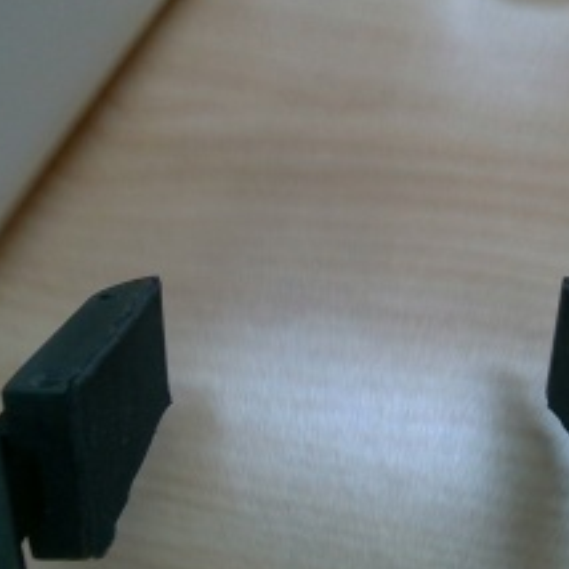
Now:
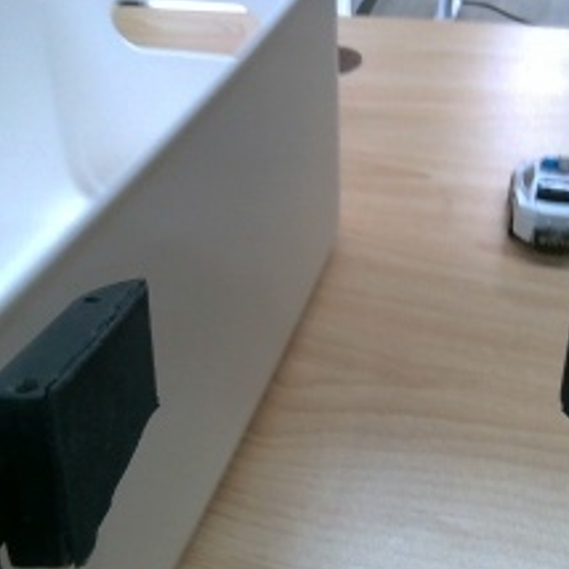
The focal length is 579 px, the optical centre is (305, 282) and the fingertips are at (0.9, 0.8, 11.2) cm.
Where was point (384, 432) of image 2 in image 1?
[284, 173]
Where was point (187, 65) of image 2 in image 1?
out of view
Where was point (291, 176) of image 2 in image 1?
out of view
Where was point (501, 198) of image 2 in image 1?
out of view
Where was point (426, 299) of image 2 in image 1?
out of view
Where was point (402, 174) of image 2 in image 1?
out of view
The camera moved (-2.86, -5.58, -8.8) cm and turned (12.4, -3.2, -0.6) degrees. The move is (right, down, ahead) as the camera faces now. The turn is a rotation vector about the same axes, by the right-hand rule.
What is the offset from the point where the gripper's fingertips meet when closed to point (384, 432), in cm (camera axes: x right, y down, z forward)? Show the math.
Match in image 1: (284, 173)
Lens distortion: small
Without the rotation = (284, 173) rotated by (-12.4, 3.2, 0.6) degrees = (317, 300)
Shift in y = 300 - 432 = -132 px
Pixels from centre = 300 - 282 = 18 px
Depth = (focal length * move down - pixels from centre * move ahead) / shift = (579 * (-5.58) - 18 * (-8.8)) / (-132) = (-3230.82 - (-158.4)) / (-132) = -3072.42 / (-132) = 23.3 cm
Right of the camera = (x - centre x) * depth / focal length = (384 - 305) * 23.3 / 579 = 3.2 cm
Down from the camera = (y - centre y) * depth / focal length = (432 - 282) * 23.3 / 579 = 6.0 cm
From the fingertips = (right, down, depth) - fingertips = (3.2, 6.0, 23.3) - (0.9, 0.8, 11.2) = (2.3, 5.2, 12.1) cm
Between the fingers? no
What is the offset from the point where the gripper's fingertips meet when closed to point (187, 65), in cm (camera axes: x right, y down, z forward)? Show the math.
Match in image 1: out of view, so can't triangulate
Depth: about 29.6 cm
Right of the camera = (x - centre x) * depth / focal length = (187 - 305) * 29.6 / 579 = -6.0 cm
Down from the camera = (y - centre y) * depth / focal length = (65 - 282) * 29.6 / 579 = -11.1 cm
From the fingertips = (right, down, depth) - fingertips = (-6.0, -11.1, 29.6) - (0.9, 0.8, 11.2) = (-6.9, -11.9, 18.4) cm
Between the fingers? no
